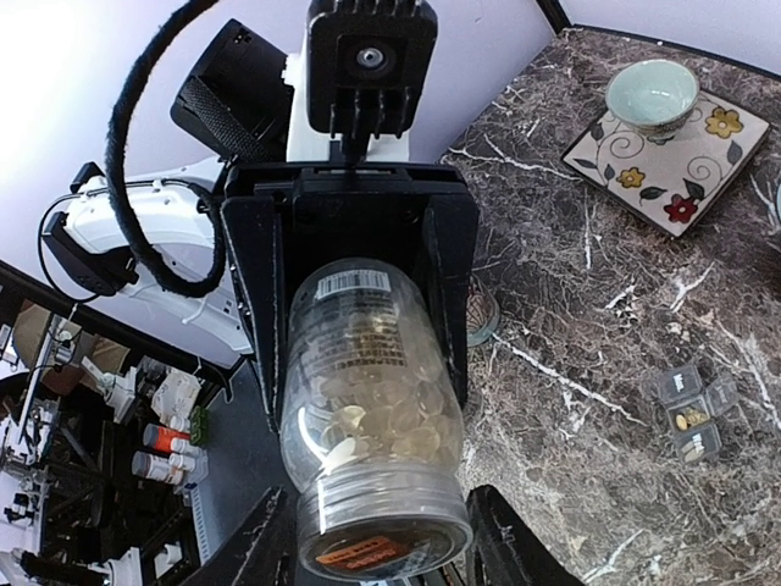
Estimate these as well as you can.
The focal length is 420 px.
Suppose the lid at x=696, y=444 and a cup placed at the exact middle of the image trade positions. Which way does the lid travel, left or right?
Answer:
left
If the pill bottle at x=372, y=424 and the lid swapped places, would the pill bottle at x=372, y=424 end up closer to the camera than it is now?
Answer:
no
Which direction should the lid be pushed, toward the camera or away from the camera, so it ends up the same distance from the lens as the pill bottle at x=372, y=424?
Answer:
toward the camera
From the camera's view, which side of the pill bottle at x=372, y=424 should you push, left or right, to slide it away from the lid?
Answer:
right
